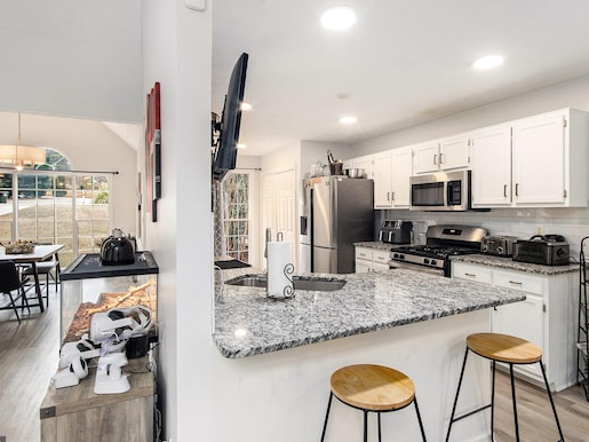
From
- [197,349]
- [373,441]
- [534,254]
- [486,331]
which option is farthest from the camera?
[534,254]

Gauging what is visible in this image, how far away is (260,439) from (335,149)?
15.2 feet

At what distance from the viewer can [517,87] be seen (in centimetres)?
302

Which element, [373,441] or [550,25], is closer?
[373,441]

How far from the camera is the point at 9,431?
2149 millimetres

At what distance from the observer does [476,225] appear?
3.68 m

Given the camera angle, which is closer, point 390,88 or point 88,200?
point 390,88

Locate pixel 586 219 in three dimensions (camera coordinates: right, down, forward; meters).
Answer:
(2.33, -0.01, 2.80)

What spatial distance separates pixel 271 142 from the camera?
5422mm

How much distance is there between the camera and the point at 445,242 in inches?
153

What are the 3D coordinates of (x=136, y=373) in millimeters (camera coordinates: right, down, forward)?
(-657, 635, 1496)

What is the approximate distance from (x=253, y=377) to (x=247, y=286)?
2.57 ft

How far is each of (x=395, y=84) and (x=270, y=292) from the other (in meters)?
2.20

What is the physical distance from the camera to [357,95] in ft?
10.7

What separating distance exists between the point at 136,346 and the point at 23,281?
4363 mm

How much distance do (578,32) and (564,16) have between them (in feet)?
0.90

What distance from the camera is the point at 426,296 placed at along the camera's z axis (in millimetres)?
1705

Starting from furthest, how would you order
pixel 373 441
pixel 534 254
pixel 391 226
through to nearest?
pixel 391 226
pixel 534 254
pixel 373 441

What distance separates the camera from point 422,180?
12.6ft

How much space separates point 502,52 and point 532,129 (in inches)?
32.0

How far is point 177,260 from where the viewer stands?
1.18 meters

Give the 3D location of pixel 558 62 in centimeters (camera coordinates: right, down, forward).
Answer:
(190, -114, 251)
